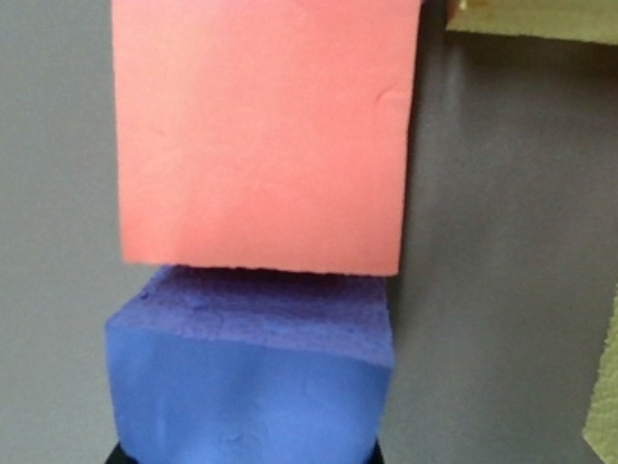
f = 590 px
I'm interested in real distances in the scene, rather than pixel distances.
range the point at (x=317, y=25) to the point at (x=279, y=416): 3 inches
the point at (x=349, y=387) camera depth: 5 inches
the point at (x=317, y=25) vs the point at (x=548, y=375) closest: the point at (x=317, y=25)
the point at (x=197, y=145) depth (from camera): 5 inches
range to the point at (x=279, y=416): 5 inches
